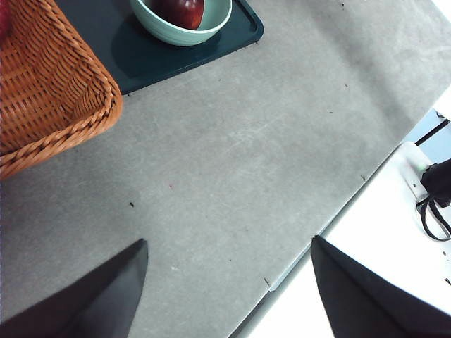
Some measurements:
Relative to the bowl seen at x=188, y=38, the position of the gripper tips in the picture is lower.
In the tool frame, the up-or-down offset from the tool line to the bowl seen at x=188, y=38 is 83 mm up.
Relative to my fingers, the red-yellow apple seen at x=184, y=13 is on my left.
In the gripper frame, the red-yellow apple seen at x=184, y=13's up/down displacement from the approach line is 108 mm up.
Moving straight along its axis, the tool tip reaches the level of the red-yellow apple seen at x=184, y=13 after 291 mm.
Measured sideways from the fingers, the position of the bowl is 48 mm left.
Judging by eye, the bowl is 353 mm from the camera.
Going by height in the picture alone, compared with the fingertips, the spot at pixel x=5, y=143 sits higher.
